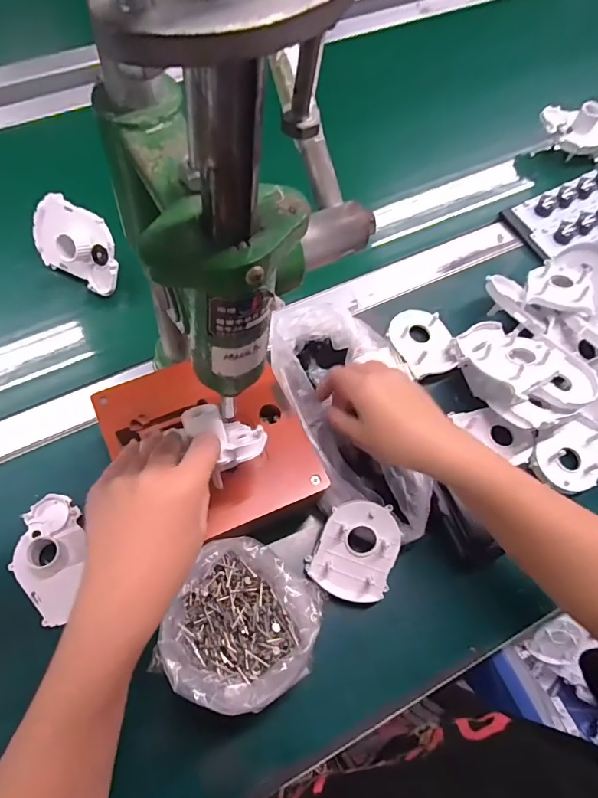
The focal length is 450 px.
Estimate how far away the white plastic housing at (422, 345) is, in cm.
48.0
